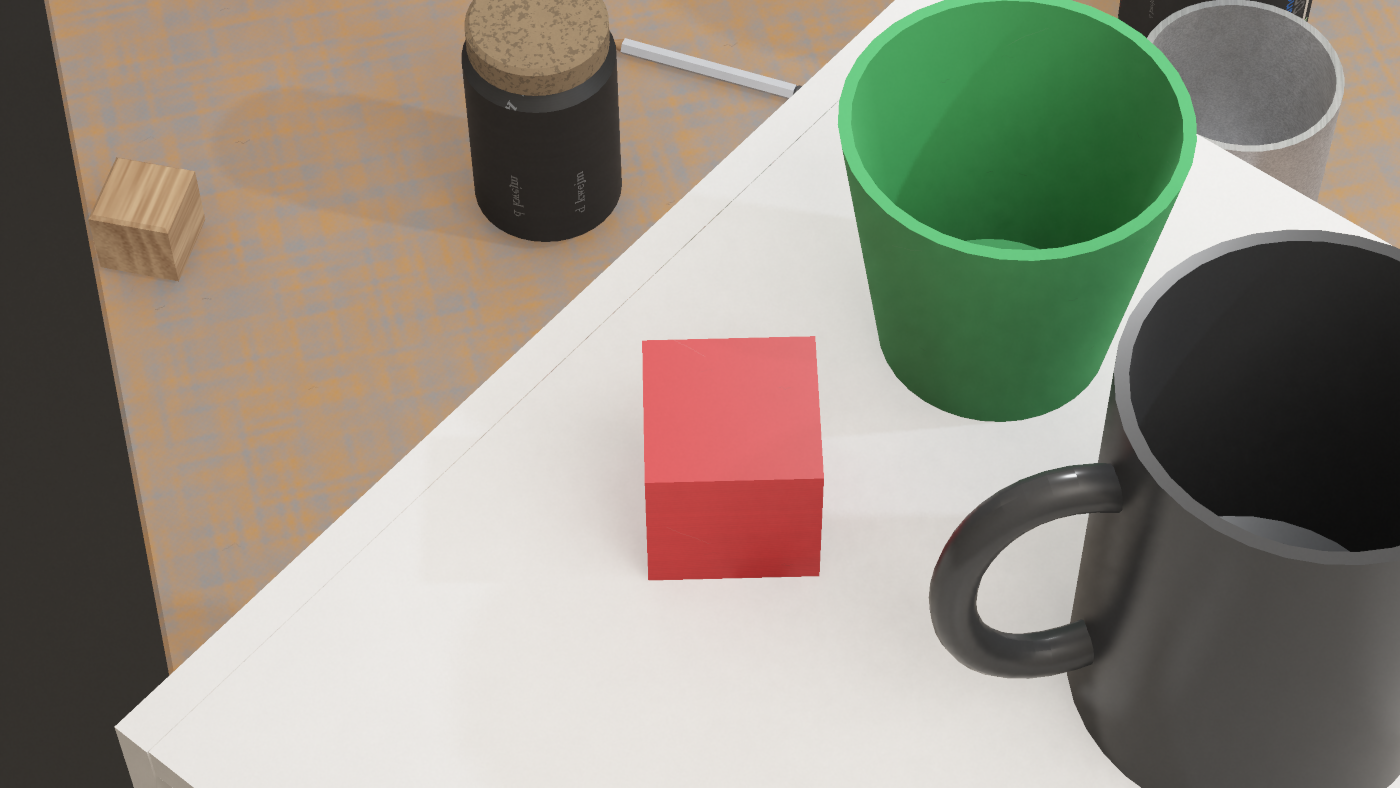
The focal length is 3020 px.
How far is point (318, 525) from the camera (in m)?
1.142
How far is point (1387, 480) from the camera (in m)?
0.668
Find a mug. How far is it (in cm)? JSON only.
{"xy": [1198, 594], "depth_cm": 59.7}
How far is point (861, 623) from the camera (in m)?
0.689
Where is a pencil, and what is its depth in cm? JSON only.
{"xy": [706, 68], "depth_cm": 127.1}
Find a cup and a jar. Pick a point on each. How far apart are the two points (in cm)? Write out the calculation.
Cup: pixel (1009, 172), depth ≈ 73.6 cm
Jar: pixel (542, 115), depth ≈ 115.4 cm
Offset across the image ≈ 14.5 cm
Depth offset = 115.4 - 73.6 = 41.8 cm
Straight-line distance = √(offset across the image² + depth offset²) = √(14.5² + 41.8²) = 44.2 cm
